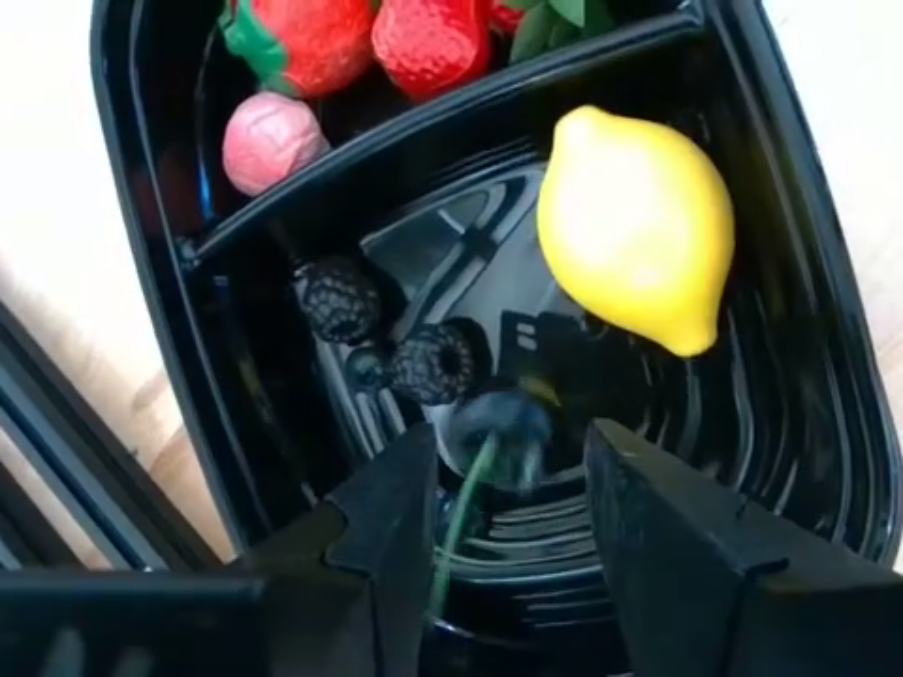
What move do the gripper fingers need, in their own frame, to reach the green stem at (465, 497)? Don't use digits.
=> left by zero centimetres; down by five centimetres; forward by six centimetres
For the fingers to point straight at the pink berry at (271, 140), how much horizontal and vertical travel is needed? Don't use digits.
=> left by six centimetres; up by five centimetres
Which way must you shift to be aligned with the lemon at (638, 224): left or right?
=> right
How much approach distance remains between the fingertips and the lemon at (638, 224)? Don't use digits.
=> four centimetres
depth of the pink berry at (271, 140)
Don't use digits.
=> seventeen centimetres
Looking through the wrist camera, do I go up or down to face the lemon at (638, 224) head-on?
=> up
